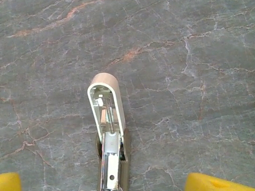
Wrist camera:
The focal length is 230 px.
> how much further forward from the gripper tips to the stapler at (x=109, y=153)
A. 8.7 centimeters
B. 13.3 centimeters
A. 8.7 centimeters
